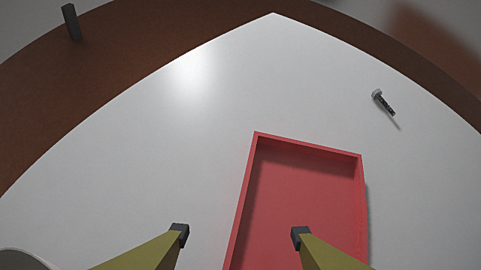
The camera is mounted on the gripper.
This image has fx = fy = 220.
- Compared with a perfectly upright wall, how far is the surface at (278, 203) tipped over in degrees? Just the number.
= 90
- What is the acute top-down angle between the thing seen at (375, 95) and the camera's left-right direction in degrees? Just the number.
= 72
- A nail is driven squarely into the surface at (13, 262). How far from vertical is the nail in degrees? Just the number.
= 76
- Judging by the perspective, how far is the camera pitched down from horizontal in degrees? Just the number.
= 51
